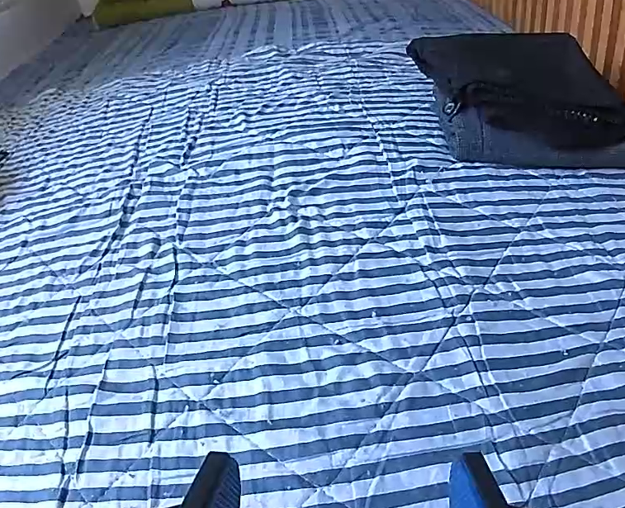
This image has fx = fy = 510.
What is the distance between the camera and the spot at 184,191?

0.554 m.

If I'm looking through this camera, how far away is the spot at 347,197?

0.509 m.

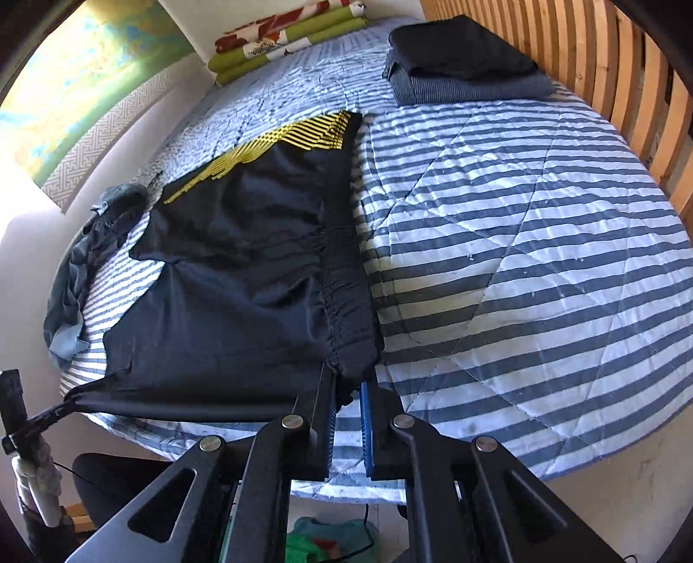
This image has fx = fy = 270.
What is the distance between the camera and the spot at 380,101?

0.312 m.

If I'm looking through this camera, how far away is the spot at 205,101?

1.056 m.

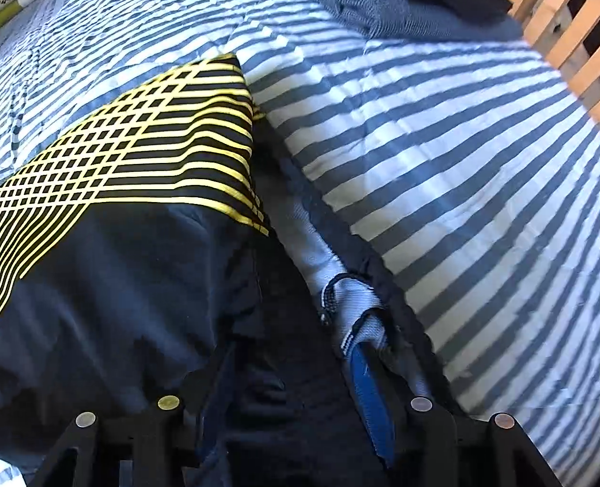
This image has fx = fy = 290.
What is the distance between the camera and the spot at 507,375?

0.132 m.

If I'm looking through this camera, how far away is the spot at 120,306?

0.128 m.

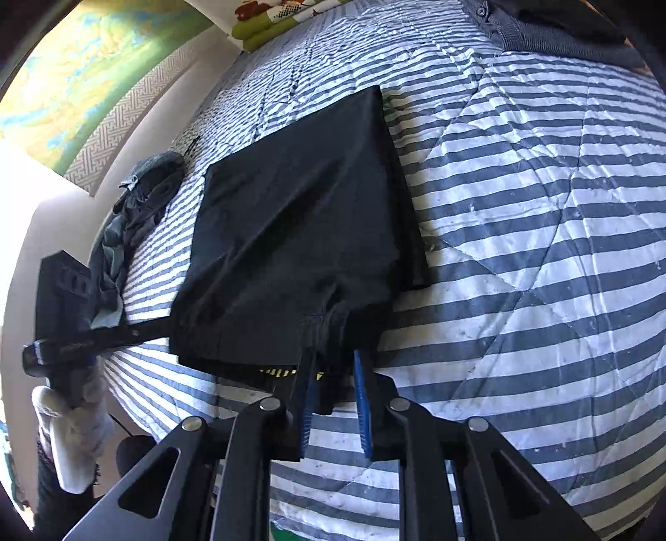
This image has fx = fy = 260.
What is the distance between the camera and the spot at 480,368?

0.104 m.

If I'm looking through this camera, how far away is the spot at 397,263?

0.131 m.

